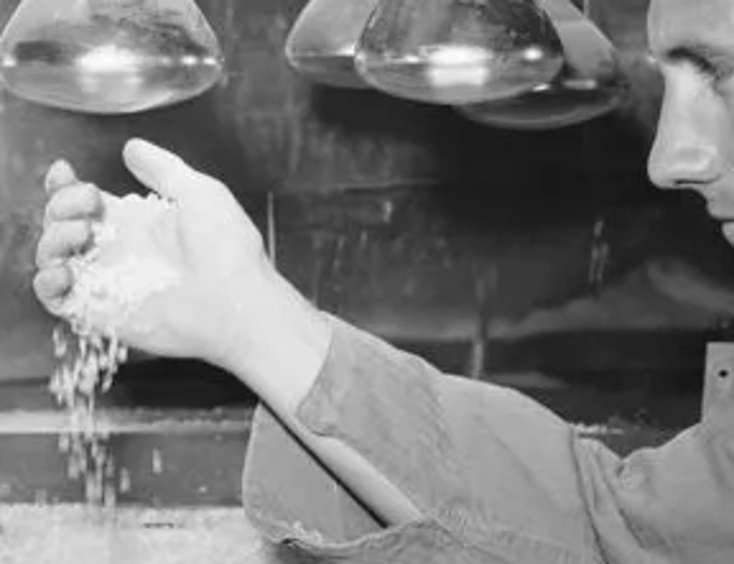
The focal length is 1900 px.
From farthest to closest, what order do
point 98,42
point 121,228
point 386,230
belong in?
point 386,230 > point 121,228 > point 98,42

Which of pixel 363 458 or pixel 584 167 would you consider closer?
pixel 363 458

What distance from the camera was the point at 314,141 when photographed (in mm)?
3432

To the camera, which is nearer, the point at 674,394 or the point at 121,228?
the point at 121,228

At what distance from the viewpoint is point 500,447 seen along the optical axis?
67.2 inches

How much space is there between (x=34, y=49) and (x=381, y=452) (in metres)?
0.47

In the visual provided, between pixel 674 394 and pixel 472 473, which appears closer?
pixel 472 473

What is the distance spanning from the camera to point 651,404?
2.80 metres

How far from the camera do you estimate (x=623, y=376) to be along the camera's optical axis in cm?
375

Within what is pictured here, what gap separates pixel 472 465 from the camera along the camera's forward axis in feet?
5.51

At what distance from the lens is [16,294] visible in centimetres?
319

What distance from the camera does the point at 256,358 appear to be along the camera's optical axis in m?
1.61

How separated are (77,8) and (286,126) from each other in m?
2.01

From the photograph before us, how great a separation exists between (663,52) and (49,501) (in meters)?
1.22

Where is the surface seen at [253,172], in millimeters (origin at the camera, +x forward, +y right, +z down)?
(3367, -201, -195)

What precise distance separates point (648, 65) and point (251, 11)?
0.89 meters

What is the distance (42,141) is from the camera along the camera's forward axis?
3144 mm

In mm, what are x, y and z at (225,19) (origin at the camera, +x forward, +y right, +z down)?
(3294, -246, -457)

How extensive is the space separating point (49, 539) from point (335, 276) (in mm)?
1375

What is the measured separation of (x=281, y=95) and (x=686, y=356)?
104 centimetres

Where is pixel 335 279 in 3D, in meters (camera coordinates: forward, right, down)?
(3.50, -0.06, 0.00)

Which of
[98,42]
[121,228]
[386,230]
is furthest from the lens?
[386,230]

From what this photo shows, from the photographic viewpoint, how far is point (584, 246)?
3819 mm
